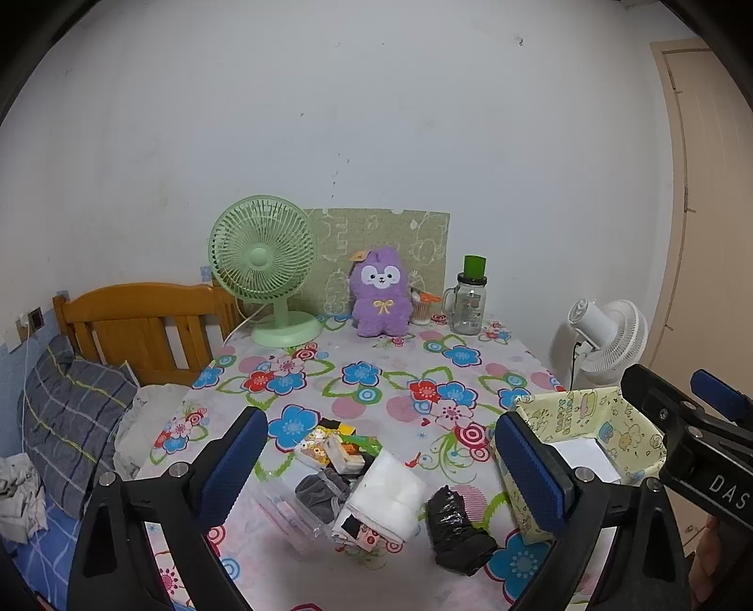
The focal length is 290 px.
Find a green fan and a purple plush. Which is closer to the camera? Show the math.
Green fan: pixel (262, 242), depth ≈ 47.4 cm
Purple plush: pixel (382, 308), depth ≈ 64.8 cm
Compare the depths: 47.4 < 64.8
Closer to the camera: green fan
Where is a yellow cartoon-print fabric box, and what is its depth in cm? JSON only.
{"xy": [600, 414], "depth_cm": 31.9}
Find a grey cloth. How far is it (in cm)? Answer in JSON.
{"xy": [323, 493], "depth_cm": 26.3}
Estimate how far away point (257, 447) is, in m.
0.100
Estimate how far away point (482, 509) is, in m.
0.270
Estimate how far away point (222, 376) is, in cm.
49.2
